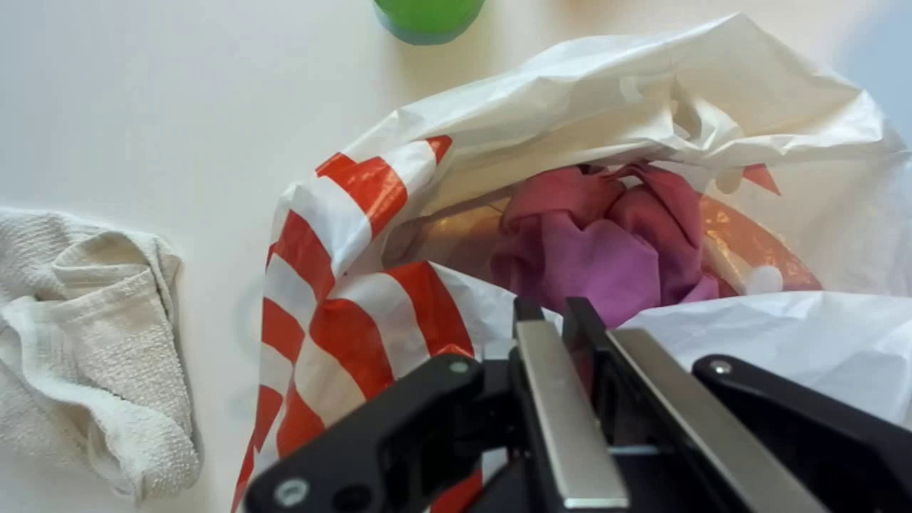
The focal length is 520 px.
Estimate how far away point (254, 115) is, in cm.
38.6
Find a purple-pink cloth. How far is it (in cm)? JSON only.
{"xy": [599, 257], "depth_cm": 27.4}
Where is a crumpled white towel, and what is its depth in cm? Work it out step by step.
Location: (92, 355)
Edges: (100, 226), (100, 478)
Apparent size = 478 - 226 = 252 px
Actual size ≈ 18.1 cm
Depth = focal length * actual size / apparent size = 520 * 18.1 / 252 = 37.3 cm
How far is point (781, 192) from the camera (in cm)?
31.3
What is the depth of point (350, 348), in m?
0.218
